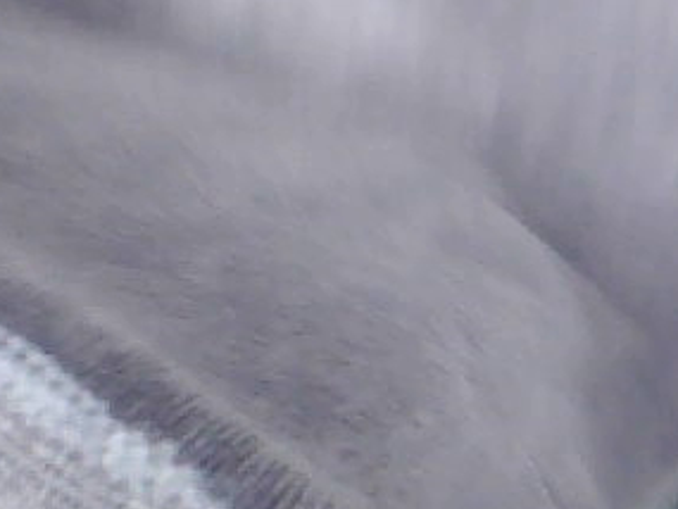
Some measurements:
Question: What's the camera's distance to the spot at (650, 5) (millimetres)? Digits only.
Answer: 380

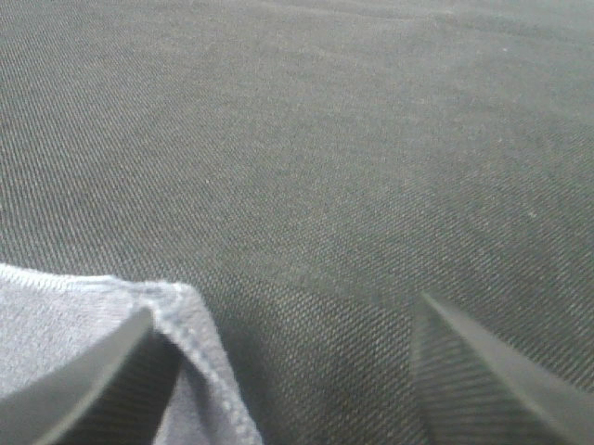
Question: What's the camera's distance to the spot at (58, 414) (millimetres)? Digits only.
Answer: 66

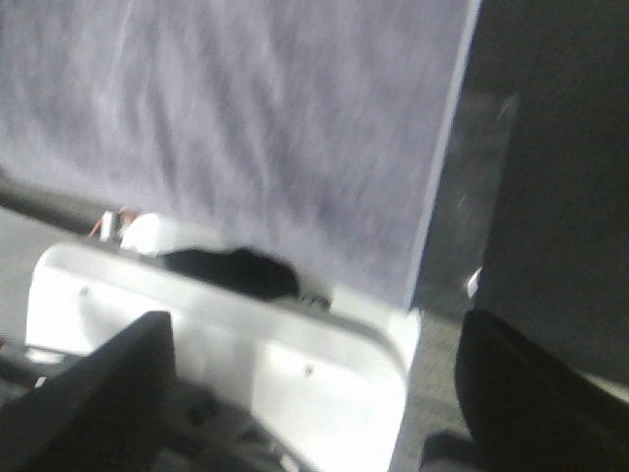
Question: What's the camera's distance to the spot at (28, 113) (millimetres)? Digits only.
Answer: 346

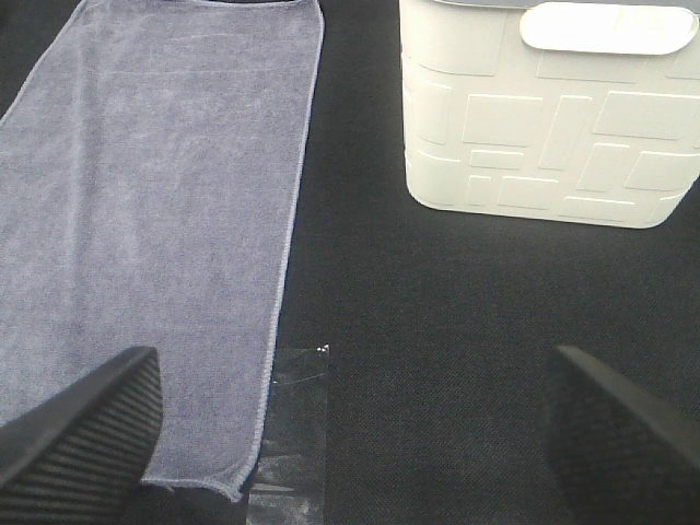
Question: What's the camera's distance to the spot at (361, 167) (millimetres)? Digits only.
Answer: 495

